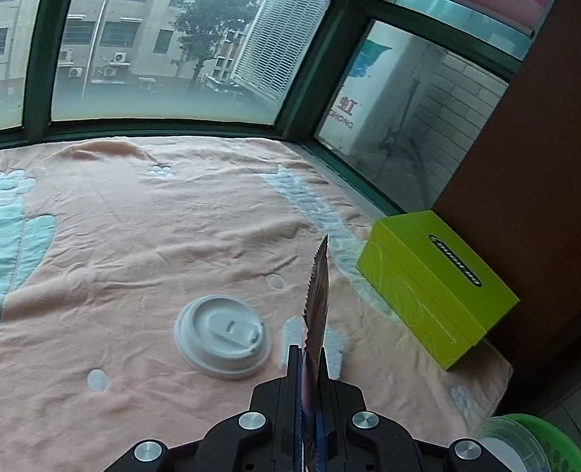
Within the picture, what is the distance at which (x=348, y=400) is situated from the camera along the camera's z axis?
86mm

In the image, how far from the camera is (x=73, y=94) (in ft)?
1.564

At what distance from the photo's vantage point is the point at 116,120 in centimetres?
56.8

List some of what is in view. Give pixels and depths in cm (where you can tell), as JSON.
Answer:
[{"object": "white cup lid", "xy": [225, 335], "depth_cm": 28.3}, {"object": "peach blanket", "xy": [87, 241], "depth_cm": 32.9}, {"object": "red snack wrapper", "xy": [317, 295]}, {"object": "basket", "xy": [556, 451]}]

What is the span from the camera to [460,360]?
1.280 ft

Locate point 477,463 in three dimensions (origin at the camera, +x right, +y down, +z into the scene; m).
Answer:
(0.043, 0.051, 0.053)

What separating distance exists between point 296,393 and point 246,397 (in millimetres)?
197

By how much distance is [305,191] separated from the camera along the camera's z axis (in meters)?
0.631

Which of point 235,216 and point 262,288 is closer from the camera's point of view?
point 262,288

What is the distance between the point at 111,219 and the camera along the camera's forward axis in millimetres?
373

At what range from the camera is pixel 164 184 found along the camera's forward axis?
1.562 feet

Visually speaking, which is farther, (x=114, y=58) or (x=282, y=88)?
(x=282, y=88)

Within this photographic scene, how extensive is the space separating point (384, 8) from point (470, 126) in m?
0.619

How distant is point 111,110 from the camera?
55.5 cm

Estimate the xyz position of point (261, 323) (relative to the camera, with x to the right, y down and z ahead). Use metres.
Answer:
(-0.028, 0.083, 0.309)

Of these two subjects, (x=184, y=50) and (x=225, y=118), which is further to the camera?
(x=225, y=118)

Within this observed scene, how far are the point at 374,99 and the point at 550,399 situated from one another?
0.981 meters

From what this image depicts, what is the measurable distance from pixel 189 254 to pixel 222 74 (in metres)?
0.480
